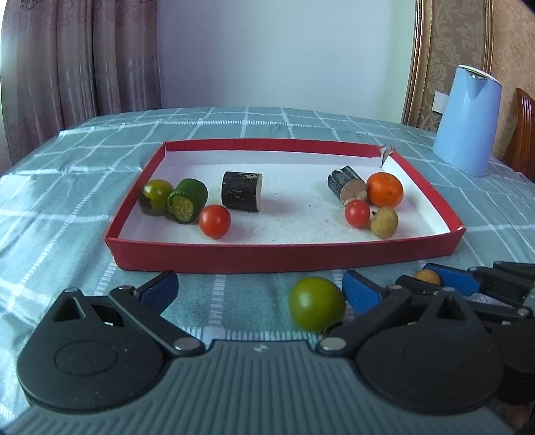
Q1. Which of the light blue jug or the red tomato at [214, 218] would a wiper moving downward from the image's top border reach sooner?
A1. the light blue jug

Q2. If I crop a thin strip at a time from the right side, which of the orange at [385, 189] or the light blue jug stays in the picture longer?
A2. the orange

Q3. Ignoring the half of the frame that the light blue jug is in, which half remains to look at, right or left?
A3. left

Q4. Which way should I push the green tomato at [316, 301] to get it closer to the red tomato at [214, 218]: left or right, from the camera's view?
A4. left

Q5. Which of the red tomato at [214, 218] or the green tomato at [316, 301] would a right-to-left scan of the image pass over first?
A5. the green tomato

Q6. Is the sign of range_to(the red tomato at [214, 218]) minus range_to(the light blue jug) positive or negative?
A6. negative

